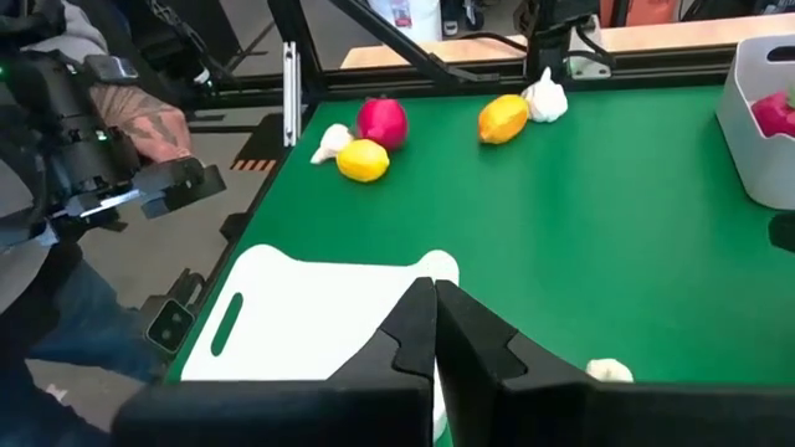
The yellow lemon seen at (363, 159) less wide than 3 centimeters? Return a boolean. false
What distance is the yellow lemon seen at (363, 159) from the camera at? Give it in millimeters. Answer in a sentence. Seen from the camera, the yellow lemon seen at (363, 159) lies at a depth of 490 millimeters.
